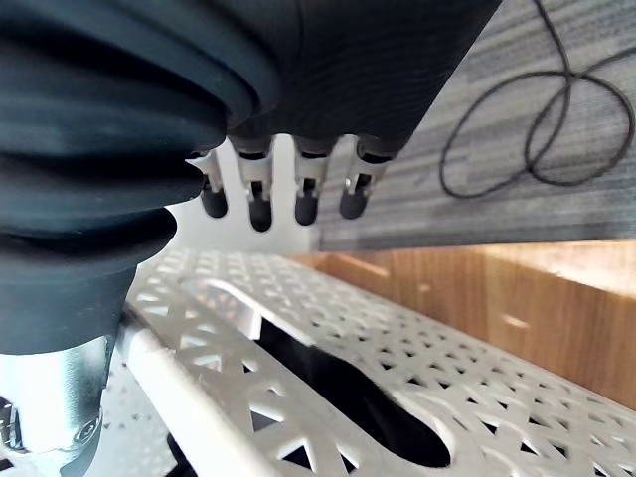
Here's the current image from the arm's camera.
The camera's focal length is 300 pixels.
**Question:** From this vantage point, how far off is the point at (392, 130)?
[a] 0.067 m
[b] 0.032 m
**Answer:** a

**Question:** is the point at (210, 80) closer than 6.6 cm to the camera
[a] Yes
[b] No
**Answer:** a

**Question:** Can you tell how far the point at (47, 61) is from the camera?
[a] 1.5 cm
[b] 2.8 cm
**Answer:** b

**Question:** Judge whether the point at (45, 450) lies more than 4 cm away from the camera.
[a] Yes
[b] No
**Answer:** a

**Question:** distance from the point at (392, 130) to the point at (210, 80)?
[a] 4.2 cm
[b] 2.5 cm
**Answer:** a

